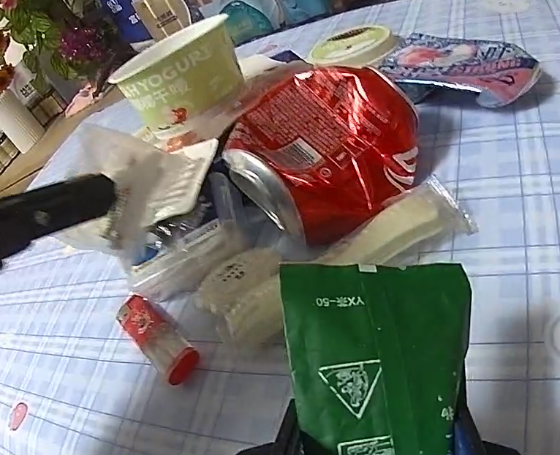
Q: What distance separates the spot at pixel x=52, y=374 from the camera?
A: Roughly 11.7 in.
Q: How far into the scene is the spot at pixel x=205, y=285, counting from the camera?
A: Its depth is about 9.8 in.
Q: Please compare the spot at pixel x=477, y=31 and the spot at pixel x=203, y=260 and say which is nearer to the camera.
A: The closer one is the spot at pixel x=203, y=260.
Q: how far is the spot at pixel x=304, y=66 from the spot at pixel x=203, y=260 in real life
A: About 6.2 in.
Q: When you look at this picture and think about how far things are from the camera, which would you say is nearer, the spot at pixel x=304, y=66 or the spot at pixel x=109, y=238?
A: The spot at pixel x=109, y=238 sits closer.
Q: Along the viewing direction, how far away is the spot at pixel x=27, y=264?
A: Roughly 18.4 in.
